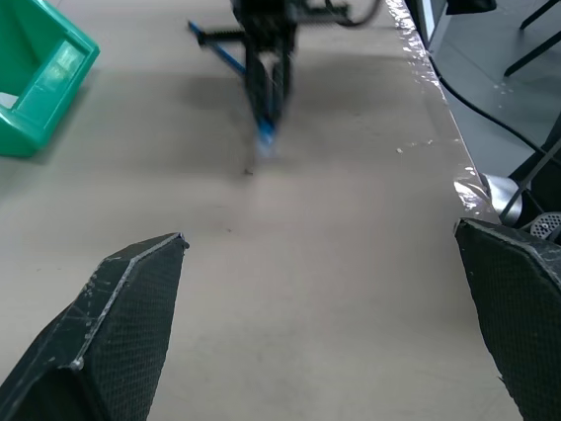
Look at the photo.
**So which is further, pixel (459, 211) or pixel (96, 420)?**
pixel (459, 211)

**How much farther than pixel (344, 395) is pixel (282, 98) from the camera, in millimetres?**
76mm

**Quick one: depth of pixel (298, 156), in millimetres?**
286mm

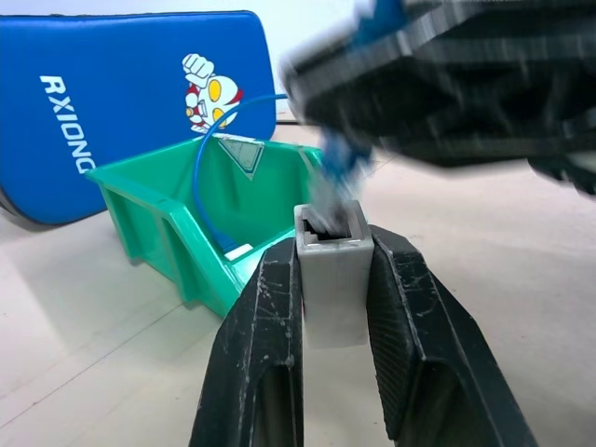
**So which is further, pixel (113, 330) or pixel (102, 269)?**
pixel (102, 269)

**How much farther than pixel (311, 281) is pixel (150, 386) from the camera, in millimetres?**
92mm

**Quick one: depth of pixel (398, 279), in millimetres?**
68mm

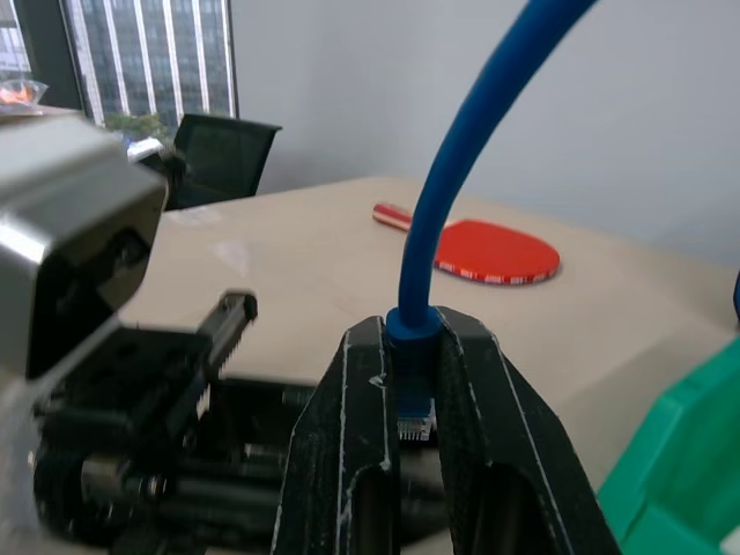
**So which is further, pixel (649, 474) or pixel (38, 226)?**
pixel (649, 474)

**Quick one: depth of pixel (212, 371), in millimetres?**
152mm

